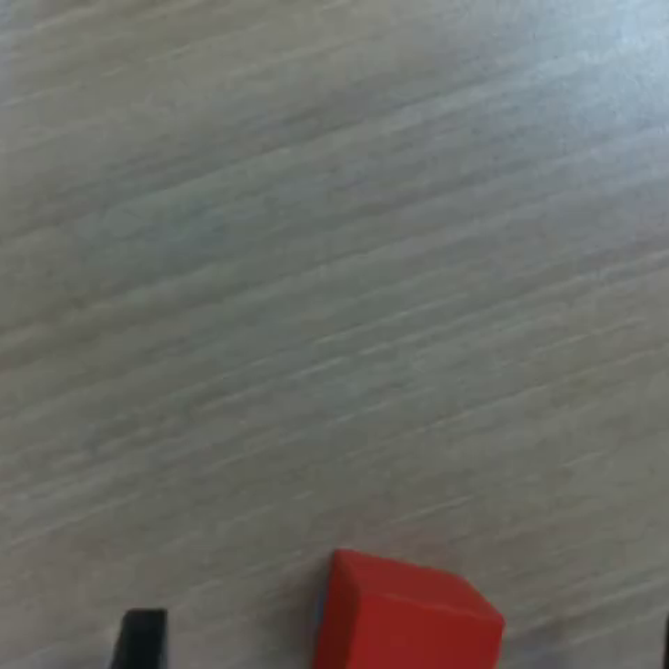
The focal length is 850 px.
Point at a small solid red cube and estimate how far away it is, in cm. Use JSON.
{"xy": [393, 613], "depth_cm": 14.1}
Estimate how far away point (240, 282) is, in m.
0.166
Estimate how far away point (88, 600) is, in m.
0.166
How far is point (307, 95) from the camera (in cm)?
16.5
